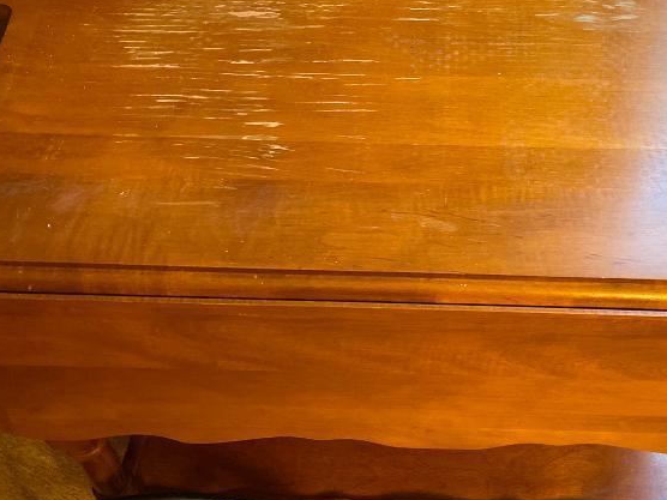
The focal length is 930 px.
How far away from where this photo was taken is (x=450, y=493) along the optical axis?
3.57 feet

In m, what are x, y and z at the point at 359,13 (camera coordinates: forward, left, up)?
(0.89, -0.03, 0.23)

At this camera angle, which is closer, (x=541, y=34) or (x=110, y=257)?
(x=110, y=257)

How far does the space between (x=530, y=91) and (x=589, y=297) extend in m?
0.22

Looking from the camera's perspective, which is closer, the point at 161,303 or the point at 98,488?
the point at 161,303

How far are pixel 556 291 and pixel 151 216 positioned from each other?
0.32 metres

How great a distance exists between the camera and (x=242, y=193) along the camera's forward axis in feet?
2.48

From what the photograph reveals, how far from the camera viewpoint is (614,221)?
72 centimetres

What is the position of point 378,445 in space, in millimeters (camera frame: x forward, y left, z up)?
(1145, -56, -239)

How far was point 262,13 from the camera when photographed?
0.90 m

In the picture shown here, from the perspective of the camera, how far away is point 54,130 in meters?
0.81

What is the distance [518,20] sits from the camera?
88 centimetres

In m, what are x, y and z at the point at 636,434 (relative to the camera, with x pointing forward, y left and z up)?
(0.82, -0.27, -0.17)

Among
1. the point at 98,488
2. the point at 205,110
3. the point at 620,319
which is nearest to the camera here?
the point at 620,319

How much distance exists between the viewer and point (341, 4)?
2.96ft

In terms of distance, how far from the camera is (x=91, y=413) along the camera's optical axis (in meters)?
0.86

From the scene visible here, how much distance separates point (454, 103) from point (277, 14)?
0.20m

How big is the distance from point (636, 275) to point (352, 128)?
269 millimetres

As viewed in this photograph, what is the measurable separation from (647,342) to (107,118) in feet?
1.59

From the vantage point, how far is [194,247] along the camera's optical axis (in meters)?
0.73

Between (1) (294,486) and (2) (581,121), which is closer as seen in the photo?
(2) (581,121)

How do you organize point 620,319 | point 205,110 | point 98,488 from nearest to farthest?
1. point 620,319
2. point 205,110
3. point 98,488

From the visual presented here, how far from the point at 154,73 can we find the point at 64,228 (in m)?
0.18
